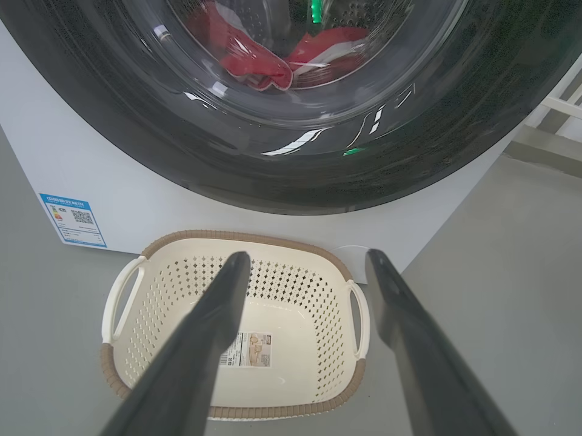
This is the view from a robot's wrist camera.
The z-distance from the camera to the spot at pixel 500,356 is 54.8 cm.
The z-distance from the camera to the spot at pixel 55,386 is 39.4 cm.
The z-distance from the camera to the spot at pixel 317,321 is 49.2 cm.
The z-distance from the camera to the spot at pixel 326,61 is 36.1 cm.
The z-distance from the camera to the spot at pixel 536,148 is 115.8 cm.
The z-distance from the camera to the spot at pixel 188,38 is 33.4 cm.
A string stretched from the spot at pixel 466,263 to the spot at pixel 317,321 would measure 44.3 cm.
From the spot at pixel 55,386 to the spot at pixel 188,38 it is 47.5 cm.
